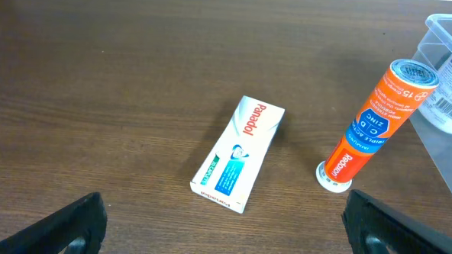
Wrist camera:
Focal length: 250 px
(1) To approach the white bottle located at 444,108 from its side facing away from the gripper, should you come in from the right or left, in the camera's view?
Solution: right
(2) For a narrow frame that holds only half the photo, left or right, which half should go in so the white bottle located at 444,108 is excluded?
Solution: left
